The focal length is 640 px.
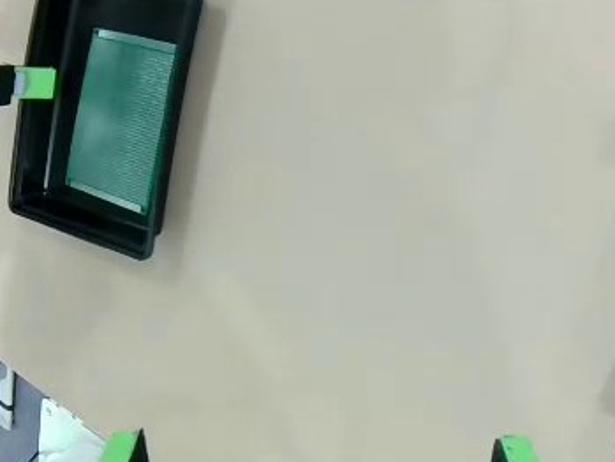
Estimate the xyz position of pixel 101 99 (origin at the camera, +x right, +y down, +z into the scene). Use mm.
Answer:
(-150, -97, 439)

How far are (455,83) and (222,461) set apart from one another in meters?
0.302

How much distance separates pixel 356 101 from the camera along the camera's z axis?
0.353 meters

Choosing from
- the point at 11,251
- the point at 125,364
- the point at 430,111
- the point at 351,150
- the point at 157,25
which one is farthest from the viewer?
the point at 11,251

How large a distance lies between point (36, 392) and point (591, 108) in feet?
6.602

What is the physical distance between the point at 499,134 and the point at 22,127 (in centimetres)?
33.8

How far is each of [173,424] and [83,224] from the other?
161 mm

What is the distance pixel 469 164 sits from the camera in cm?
32.8

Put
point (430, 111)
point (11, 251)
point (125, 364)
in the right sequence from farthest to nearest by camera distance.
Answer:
point (11, 251) → point (125, 364) → point (430, 111)

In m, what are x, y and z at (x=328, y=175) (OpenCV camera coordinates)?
(0.012, -0.032, 0.366)

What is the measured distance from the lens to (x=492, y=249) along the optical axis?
1.074 ft

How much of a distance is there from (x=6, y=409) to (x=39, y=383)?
1.715 meters

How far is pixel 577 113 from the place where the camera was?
29.8cm

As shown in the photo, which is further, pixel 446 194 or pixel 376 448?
pixel 376 448

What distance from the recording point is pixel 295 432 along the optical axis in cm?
40.0

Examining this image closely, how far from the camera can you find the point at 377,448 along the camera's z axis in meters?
0.373

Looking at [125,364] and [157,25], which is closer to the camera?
[157,25]

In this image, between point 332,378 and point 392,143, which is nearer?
point 392,143

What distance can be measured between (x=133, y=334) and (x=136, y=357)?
18 mm

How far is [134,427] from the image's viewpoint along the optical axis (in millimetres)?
469

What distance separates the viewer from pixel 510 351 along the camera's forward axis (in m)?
0.329

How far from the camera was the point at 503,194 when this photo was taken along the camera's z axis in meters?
0.322

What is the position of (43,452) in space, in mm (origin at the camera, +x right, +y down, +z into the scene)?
(-340, 279, 724)
